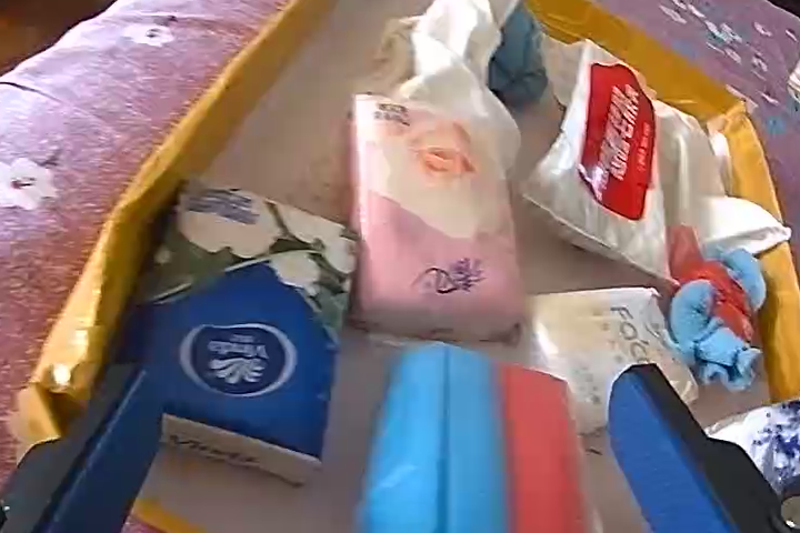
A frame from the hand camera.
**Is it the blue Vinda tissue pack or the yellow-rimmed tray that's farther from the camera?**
blue Vinda tissue pack

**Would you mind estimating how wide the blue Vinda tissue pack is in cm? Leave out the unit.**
5.2

